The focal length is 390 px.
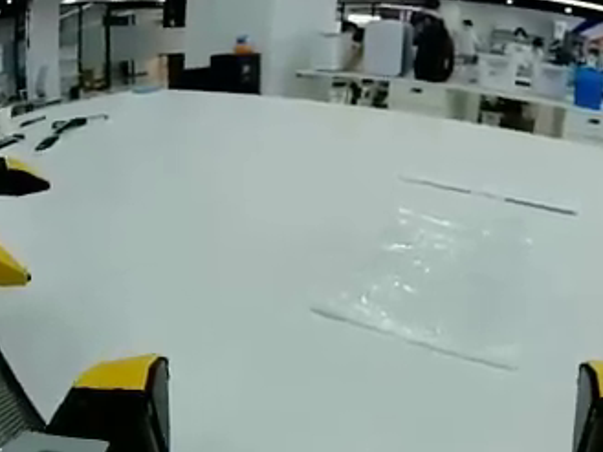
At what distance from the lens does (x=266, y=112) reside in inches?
45.43

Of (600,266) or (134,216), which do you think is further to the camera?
(134,216)

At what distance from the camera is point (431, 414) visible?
220 mm

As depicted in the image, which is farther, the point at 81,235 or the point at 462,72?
the point at 462,72

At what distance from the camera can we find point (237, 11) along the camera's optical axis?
113.83 inches

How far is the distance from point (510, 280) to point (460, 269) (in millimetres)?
54

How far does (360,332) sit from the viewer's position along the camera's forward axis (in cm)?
29.9

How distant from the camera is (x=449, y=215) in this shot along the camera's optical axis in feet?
1.617

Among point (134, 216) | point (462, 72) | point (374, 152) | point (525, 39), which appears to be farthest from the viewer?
point (525, 39)

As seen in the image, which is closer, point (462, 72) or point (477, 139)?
point (477, 139)

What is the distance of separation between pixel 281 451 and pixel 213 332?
12.2 centimetres

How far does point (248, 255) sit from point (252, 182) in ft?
0.716

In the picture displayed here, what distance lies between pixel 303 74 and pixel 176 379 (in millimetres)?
2939

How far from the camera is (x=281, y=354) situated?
0.919ft

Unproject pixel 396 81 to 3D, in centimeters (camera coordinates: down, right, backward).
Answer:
(-99.3, 63.9, -246.3)

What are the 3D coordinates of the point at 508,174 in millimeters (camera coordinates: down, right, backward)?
(-91, 386, -646)

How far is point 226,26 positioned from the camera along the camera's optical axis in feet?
9.797

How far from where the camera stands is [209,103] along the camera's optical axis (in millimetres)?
1332

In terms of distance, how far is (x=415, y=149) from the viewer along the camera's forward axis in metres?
0.787

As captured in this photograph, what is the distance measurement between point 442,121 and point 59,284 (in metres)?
1.089

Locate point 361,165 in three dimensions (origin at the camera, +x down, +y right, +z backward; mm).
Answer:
(-108, 108, -680)

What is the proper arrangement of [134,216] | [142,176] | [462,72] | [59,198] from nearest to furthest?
1. [134,216]
2. [59,198]
3. [142,176]
4. [462,72]

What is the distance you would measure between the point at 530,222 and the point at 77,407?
0.535m
